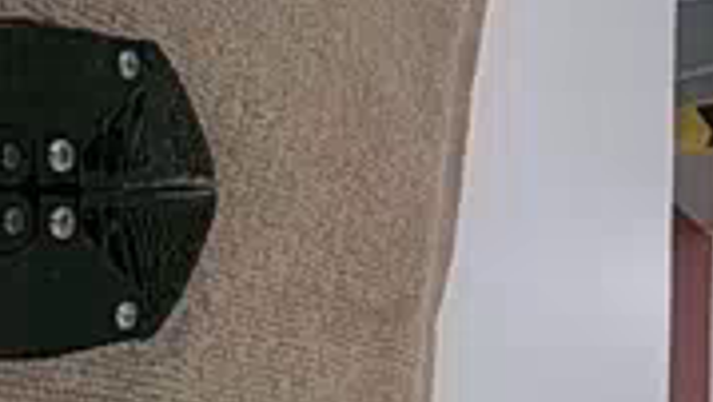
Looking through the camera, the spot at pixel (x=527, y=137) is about 37.2 centimeters away.
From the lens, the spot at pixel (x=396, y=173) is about 29.1 centimeters away.
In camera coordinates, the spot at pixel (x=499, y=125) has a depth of 35.5 centimeters.
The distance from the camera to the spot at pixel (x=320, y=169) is 27.0 centimeters.
